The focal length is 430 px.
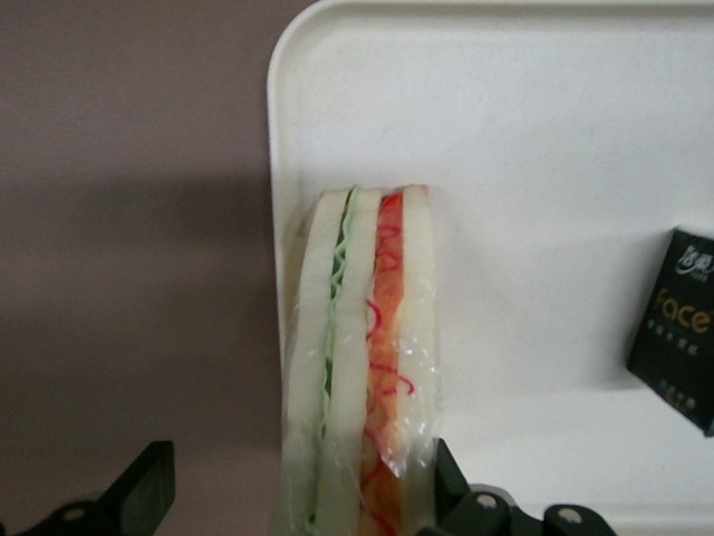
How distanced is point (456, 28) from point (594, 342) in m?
0.159

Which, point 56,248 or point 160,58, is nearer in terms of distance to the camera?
point 160,58

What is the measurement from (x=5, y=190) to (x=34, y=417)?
119 mm

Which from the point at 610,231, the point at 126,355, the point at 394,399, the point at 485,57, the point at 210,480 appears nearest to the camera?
the point at 394,399

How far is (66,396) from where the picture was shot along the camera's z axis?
8.87 inches

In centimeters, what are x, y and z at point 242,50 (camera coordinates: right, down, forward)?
(-4.9, -9.3, 18.0)

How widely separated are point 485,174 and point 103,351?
0.205 m

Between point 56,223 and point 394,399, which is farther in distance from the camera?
point 56,223

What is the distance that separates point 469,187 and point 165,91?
0.452ft

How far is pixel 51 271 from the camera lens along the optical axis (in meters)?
0.206

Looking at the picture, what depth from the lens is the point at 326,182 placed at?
192mm

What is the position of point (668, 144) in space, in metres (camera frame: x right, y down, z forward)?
(0.135, -0.056, 0.188)

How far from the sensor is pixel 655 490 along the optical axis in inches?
9.43

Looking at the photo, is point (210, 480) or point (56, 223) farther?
point (210, 480)

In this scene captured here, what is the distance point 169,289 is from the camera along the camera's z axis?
20.9 cm

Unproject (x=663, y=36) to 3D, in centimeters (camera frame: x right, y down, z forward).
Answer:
(12.4, -9.7, 17.6)

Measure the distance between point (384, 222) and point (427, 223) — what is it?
1.6 centimetres

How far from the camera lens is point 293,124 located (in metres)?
0.185

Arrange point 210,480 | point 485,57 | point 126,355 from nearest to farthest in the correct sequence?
point 485,57 → point 126,355 → point 210,480

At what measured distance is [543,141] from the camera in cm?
18.7

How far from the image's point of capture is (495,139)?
0.187 m

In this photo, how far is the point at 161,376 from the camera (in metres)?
0.222

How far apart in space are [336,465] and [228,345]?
116mm
